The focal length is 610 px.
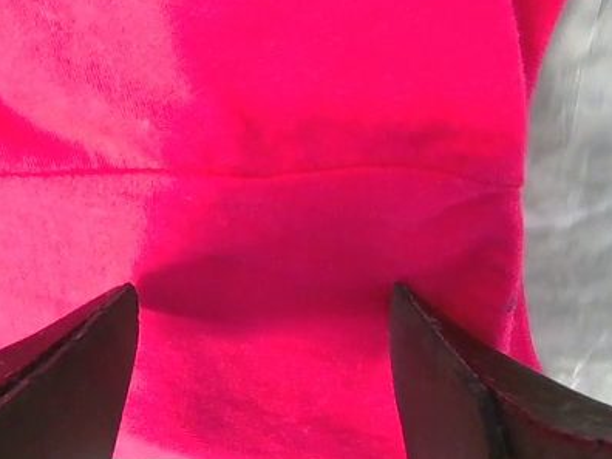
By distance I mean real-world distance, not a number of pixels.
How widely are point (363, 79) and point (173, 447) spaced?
0.114 m

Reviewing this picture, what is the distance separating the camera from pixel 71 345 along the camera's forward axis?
4.07 inches

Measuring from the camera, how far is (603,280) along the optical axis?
143 mm

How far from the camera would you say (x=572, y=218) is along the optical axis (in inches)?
5.41

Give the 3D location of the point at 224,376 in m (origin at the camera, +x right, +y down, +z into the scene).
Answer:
(-0.021, 0.039, 0.159)

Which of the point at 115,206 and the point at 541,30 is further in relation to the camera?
the point at 115,206

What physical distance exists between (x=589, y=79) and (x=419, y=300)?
0.186 ft

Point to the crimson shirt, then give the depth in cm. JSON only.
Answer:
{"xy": [164, 45], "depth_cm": 12.3}

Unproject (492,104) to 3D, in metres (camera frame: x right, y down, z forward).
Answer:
(0.037, -0.025, 0.123)

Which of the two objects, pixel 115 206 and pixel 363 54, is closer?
pixel 363 54

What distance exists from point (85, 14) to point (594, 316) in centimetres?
13.4

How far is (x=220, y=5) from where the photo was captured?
0.119 metres

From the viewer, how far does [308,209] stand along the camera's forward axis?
0.137 m

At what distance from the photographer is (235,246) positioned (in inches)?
5.62

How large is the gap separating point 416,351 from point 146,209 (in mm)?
69

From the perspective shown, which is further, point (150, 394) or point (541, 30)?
point (150, 394)

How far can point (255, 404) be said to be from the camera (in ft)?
0.531

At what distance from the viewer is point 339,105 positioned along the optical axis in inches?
4.97
